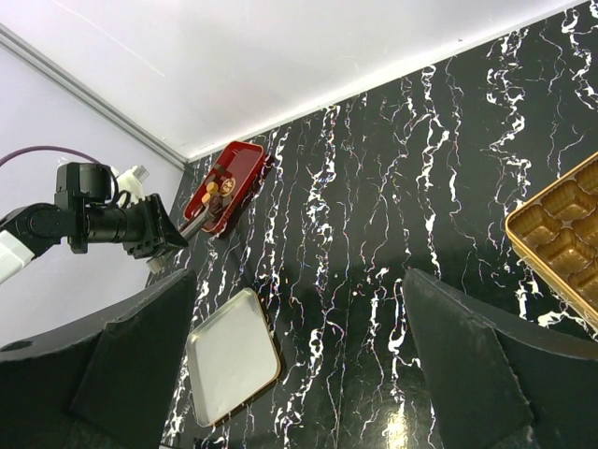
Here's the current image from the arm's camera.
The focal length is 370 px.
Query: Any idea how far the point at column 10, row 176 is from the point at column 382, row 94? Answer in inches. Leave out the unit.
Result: 32
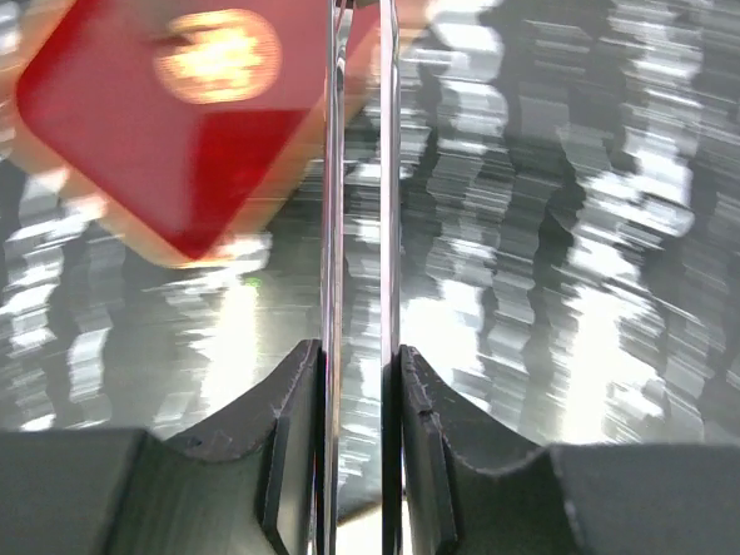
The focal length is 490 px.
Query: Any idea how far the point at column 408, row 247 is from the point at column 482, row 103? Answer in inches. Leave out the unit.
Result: 4
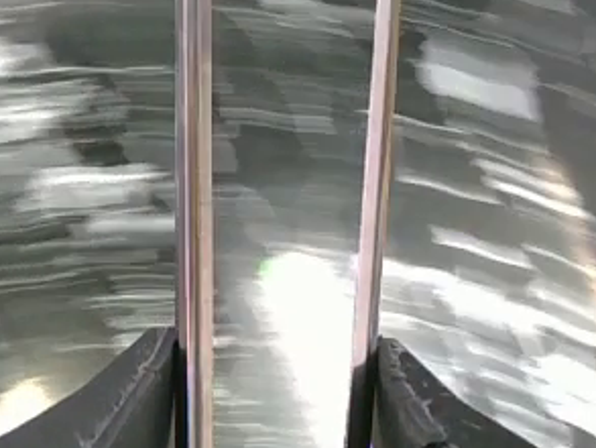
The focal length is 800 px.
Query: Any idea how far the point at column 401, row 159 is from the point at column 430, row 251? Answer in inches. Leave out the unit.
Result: 2
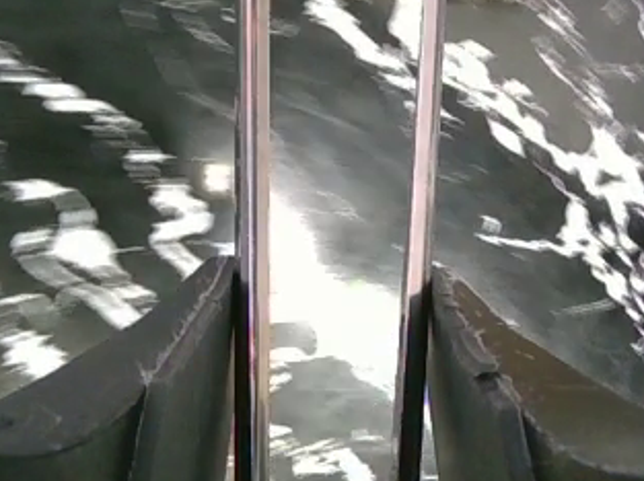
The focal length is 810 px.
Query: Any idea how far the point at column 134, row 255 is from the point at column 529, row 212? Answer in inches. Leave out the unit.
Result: 7
